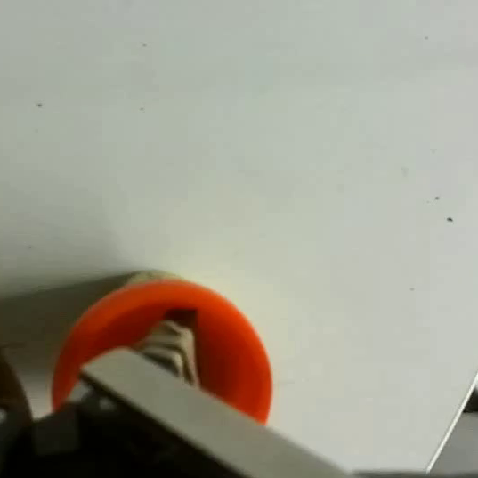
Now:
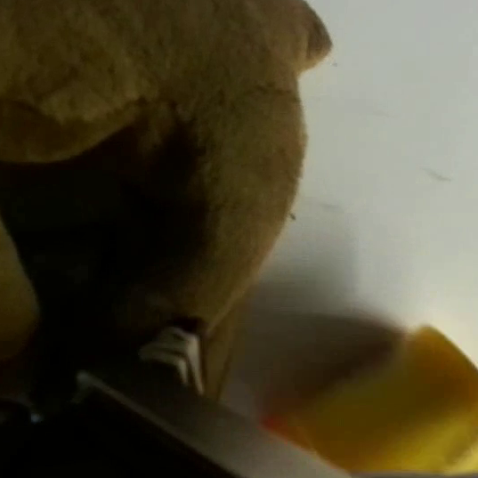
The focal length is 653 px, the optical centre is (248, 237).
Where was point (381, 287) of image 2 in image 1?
hidden
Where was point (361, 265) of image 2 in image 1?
hidden
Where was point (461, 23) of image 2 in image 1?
[132, 191]
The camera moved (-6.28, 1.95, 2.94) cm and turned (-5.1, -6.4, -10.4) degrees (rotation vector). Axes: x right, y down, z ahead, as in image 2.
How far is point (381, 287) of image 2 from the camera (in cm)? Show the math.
Same point in image 1: hidden, so can't triangulate
Depth ≈ 18.3 cm
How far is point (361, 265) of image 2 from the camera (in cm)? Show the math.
Same point in image 1: hidden, so can't triangulate
Depth ≈ 18.1 cm
